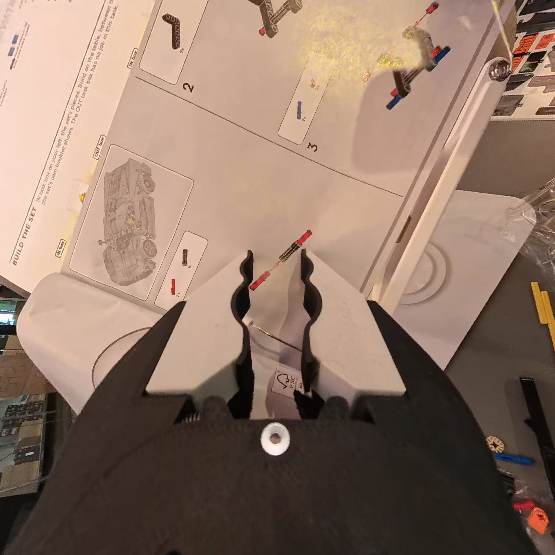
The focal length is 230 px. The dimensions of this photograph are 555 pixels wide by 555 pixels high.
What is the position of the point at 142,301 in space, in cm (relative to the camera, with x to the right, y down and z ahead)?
(-8.9, 1.6, 15.3)

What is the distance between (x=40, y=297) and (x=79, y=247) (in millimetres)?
37

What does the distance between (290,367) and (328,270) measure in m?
0.077

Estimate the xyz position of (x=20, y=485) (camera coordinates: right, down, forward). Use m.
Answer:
(-3.394, 2.745, 3.078)

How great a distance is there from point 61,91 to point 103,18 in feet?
0.177

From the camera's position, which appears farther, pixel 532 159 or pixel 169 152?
pixel 532 159

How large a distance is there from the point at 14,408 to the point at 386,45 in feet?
19.929

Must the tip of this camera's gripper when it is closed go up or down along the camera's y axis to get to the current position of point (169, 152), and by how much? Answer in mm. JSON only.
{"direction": "up", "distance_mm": 63}

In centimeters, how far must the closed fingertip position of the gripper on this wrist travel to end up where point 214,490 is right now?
12.3

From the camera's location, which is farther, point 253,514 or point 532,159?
point 532,159

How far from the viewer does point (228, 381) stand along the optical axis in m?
0.069

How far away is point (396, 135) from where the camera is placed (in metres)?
0.143

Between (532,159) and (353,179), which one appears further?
(532,159)

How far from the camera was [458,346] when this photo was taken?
25.0cm

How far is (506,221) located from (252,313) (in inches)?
11.34

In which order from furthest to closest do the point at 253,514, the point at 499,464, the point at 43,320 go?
1. the point at 499,464
2. the point at 43,320
3. the point at 253,514

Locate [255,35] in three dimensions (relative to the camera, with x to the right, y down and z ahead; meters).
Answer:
(-0.013, -0.147, 0.141)

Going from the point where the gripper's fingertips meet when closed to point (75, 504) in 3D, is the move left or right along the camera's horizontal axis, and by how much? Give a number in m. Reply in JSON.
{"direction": "left", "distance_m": 0.038}

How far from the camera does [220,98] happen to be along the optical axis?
14.4 cm

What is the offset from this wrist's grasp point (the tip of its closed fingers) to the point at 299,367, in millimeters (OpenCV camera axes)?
(14, 75, 3)

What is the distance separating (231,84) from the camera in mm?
144

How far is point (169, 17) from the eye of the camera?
140 mm

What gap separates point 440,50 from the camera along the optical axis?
0.451ft

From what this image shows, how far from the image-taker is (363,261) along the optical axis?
0.149 m

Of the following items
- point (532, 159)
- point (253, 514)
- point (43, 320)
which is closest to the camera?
point (253, 514)

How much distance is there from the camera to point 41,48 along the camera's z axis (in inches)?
6.62

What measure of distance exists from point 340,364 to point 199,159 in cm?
14.5
